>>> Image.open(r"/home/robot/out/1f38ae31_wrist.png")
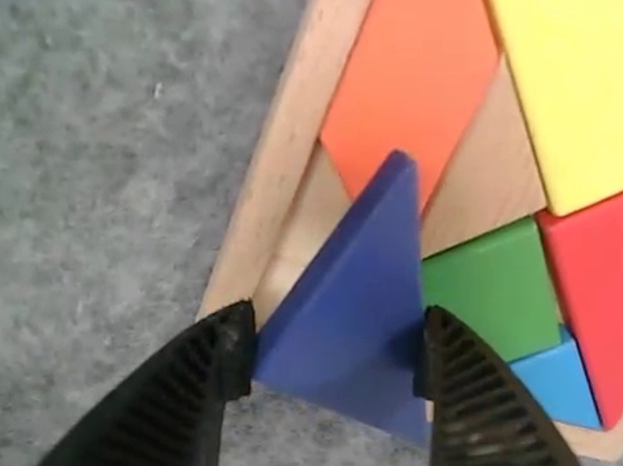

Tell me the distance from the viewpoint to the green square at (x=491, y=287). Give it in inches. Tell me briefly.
Looks like 5.8 inches.
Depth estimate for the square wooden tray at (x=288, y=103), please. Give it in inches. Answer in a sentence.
The camera is 4.6 inches from the square wooden tray at (x=288, y=103).
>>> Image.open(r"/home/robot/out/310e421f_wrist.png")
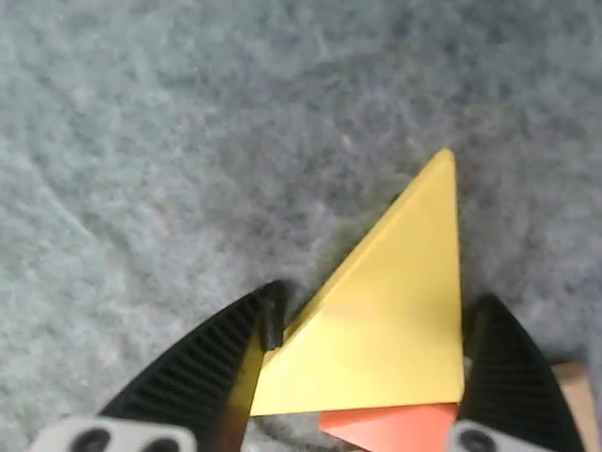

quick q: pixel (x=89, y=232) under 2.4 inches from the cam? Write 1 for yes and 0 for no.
0
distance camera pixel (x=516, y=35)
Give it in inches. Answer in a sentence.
That's 3.5 inches.
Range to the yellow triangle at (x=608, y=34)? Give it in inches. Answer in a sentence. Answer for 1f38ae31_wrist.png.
That's 4.7 inches.
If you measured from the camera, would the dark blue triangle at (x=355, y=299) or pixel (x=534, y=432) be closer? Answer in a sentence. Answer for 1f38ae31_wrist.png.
Pixel (x=534, y=432) is closer.
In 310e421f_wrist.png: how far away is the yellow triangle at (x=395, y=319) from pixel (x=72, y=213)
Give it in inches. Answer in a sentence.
It's about 3.6 inches.
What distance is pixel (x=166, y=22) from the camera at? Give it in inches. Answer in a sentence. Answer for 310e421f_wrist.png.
It's roughly 3.8 inches from the lens.
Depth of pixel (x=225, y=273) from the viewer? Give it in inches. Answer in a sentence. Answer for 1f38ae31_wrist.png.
I'd estimate 5.5 inches.
